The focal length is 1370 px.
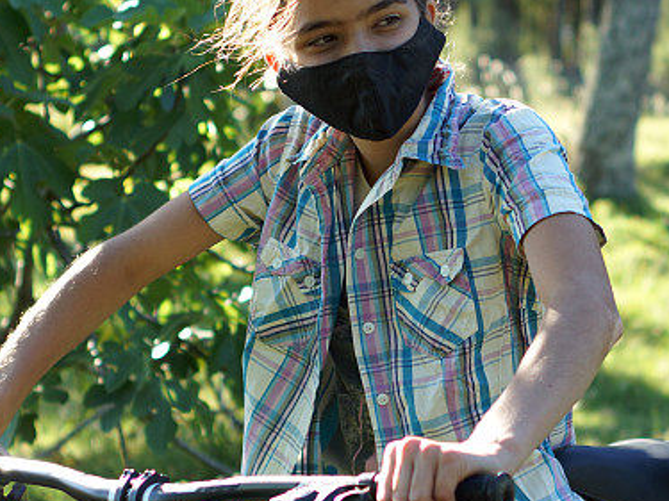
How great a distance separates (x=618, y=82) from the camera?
34.6 ft

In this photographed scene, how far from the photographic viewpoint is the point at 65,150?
3.45 m

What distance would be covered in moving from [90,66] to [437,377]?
1.86 meters

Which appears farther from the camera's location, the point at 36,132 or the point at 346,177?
the point at 36,132

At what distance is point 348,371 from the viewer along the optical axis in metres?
2.44

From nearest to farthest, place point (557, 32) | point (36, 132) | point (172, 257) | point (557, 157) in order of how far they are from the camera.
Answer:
point (557, 157) < point (172, 257) < point (36, 132) < point (557, 32)

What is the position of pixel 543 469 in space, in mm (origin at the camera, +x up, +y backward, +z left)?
(-359, -2224, -341)

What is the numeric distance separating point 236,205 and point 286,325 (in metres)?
0.27

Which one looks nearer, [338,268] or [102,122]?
[338,268]

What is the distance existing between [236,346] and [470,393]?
145 cm

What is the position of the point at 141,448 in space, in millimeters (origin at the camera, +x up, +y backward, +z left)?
(-828, -5849, 801)

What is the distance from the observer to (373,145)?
7.82 feet

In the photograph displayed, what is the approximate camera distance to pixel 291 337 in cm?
244

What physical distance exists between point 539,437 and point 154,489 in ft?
1.68

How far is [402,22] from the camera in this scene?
2242mm

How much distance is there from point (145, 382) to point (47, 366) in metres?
1.10

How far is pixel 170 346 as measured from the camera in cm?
364

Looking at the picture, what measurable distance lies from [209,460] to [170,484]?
2531 millimetres

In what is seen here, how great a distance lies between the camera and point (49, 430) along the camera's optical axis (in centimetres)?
633

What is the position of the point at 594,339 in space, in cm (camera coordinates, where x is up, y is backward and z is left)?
(-13, -199, -38)

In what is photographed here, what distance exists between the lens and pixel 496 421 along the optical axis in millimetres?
1848

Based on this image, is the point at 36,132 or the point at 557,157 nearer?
the point at 557,157

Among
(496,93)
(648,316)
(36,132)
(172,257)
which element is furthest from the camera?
(496,93)
